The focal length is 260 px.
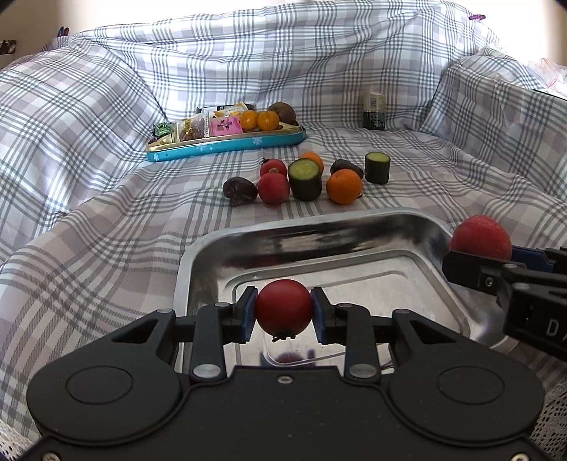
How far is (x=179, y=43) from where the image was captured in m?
0.485

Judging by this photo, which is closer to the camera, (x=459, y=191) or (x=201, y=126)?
(x=459, y=191)

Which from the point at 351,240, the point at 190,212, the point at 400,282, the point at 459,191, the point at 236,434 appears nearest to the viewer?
the point at 236,434

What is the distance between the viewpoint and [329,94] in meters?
0.585

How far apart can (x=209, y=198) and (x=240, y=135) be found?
0.609 feet

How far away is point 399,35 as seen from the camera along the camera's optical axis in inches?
18.26

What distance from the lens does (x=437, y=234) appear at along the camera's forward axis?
238mm

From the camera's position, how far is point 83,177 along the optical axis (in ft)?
1.096

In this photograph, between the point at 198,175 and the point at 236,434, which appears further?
the point at 198,175

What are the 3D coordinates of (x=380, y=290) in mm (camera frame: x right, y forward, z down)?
(83, 219, 51)

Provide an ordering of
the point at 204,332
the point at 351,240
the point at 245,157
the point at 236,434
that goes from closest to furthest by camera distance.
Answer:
1. the point at 236,434
2. the point at 204,332
3. the point at 351,240
4. the point at 245,157

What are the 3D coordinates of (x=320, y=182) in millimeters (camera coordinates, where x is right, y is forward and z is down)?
(39, 297, -57)

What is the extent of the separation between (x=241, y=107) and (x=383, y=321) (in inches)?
23.12

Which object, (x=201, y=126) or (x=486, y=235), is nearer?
(x=486, y=235)

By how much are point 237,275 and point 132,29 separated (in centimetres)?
65.1

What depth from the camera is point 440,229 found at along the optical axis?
23.6 cm

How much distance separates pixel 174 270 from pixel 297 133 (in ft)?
1.099

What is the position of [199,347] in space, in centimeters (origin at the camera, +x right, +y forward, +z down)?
(-2.6, 7.1, 3.4)

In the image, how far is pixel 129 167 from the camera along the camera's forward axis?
1.372ft

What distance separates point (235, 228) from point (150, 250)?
8.7cm

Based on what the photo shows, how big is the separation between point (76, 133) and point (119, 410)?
0.474 meters

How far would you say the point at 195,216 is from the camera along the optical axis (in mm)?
277

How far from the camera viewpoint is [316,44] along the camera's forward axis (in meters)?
0.511
